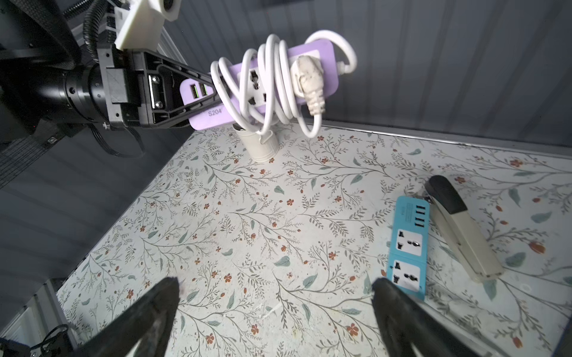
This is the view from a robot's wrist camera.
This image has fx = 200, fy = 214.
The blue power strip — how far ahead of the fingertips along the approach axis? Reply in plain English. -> The blue power strip is 0.190 m ahead.
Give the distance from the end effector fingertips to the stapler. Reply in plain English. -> 0.337 m.
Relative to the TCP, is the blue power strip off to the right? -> Yes.
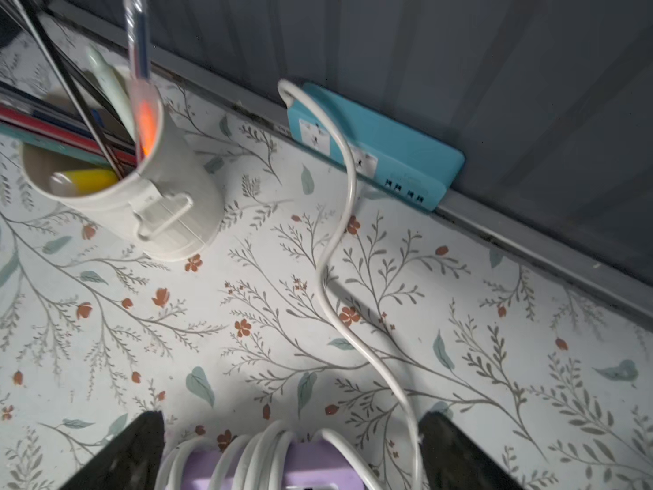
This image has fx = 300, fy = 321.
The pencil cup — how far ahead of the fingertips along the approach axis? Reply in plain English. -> The pencil cup is 0.123 m ahead.
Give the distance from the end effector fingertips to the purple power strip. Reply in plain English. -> 0.095 m.
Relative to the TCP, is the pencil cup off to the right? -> No.
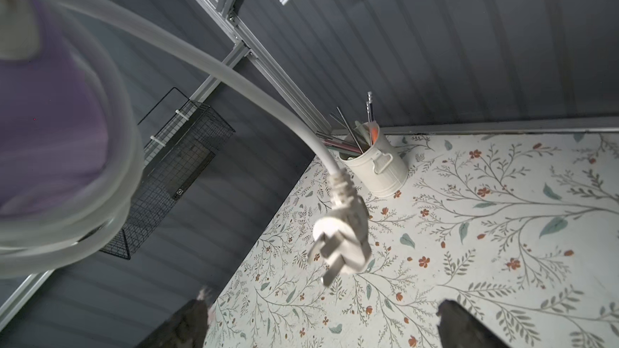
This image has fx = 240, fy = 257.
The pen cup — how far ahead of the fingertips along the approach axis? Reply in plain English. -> The pen cup is 0.335 m ahead.
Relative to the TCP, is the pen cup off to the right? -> Yes.
